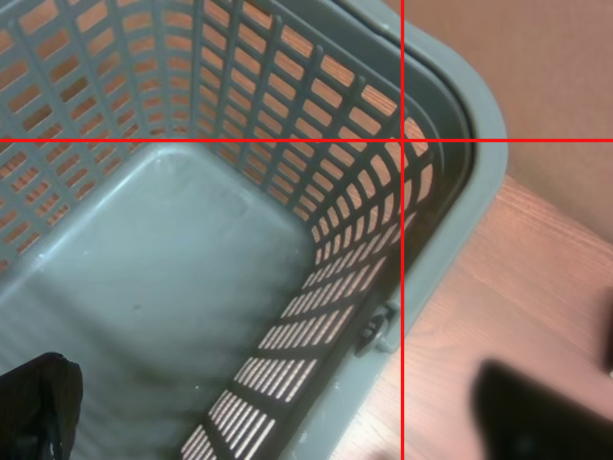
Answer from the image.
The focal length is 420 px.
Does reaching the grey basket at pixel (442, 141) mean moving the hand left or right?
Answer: right
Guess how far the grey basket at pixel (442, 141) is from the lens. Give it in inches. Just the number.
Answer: 9.7
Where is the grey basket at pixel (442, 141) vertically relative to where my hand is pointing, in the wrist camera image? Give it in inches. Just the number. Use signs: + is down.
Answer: -0.5
